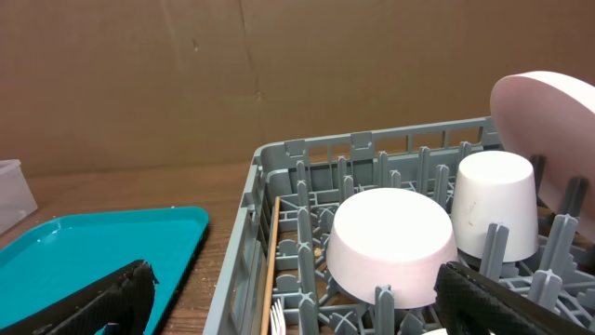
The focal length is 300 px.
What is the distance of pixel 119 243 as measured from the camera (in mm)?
439

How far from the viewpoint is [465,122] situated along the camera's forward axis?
412 mm

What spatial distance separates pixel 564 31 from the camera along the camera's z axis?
1.641ft

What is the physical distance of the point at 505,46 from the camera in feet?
1.696

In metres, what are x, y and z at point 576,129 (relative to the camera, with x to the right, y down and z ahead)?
(0.204, -0.026, 0.215)

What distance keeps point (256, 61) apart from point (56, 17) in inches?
15.45

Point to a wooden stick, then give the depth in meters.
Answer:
[271, 251], 0.355 meters

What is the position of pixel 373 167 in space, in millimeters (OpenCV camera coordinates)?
(117, 3, 451)

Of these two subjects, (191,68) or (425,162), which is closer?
(425,162)

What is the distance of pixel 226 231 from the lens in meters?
0.436

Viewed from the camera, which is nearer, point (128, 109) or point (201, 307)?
point (201, 307)

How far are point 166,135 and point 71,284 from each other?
1.165ft

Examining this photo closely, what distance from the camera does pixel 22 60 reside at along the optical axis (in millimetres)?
614

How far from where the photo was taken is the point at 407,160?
0.441 meters

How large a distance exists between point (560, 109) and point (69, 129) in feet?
2.761

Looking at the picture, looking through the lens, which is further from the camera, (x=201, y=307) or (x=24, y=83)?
(x=24, y=83)

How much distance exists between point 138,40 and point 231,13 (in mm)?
191

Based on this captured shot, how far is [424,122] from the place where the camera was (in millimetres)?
587
